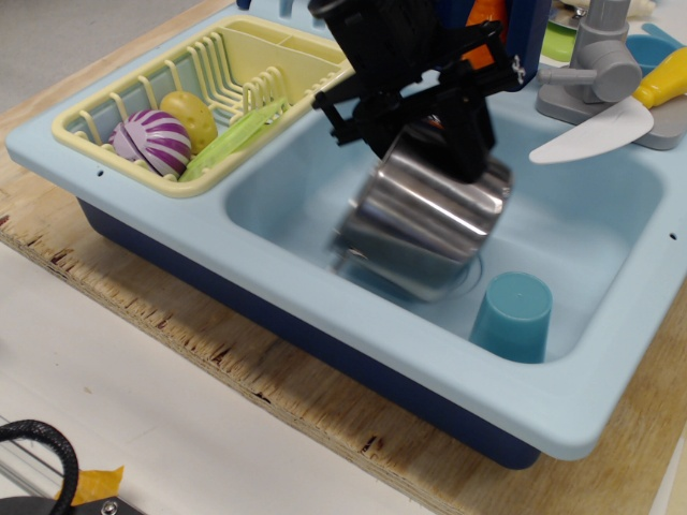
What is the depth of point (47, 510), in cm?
26.4
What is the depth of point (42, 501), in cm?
26.7
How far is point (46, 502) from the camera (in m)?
0.266
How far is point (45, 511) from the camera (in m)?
0.264
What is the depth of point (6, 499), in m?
0.268
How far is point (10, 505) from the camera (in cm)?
26.6
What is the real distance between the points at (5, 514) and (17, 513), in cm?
0.5
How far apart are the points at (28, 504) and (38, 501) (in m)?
0.004
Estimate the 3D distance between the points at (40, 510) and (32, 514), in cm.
0.3
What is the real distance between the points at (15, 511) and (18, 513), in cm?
0.2
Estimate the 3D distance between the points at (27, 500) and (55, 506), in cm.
1.3
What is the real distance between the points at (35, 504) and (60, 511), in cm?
1.1
